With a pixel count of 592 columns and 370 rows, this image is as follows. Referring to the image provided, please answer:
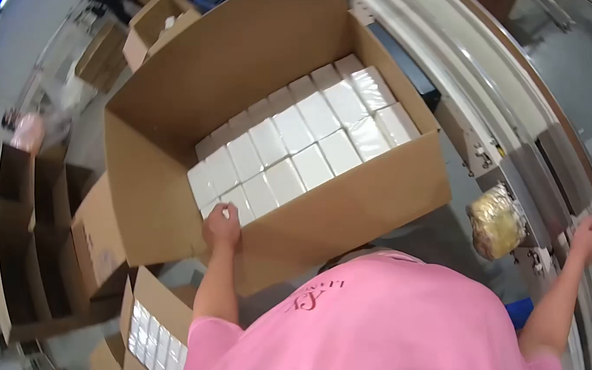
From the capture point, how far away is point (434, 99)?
1.774ft

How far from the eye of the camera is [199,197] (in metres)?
0.704

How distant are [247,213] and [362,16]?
2.042ft

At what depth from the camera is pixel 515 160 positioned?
1.369 ft

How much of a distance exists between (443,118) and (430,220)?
57.0 centimetres

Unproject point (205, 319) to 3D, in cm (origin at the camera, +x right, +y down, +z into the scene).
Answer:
(-13.1, 17.6, 31.6)

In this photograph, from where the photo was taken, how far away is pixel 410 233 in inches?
40.67

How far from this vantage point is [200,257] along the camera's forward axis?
0.606m

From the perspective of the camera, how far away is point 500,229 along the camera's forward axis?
39.4 centimetres

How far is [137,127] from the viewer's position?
0.608 m

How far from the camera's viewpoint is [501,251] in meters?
0.394

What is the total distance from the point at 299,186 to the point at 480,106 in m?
0.448

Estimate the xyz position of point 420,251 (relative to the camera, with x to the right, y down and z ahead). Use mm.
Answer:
(510, 276, 995)

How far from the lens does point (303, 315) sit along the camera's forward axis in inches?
8.98

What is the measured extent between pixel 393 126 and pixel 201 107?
0.491m

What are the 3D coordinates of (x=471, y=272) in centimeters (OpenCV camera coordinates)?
(75.5, 37.9, 93.1)
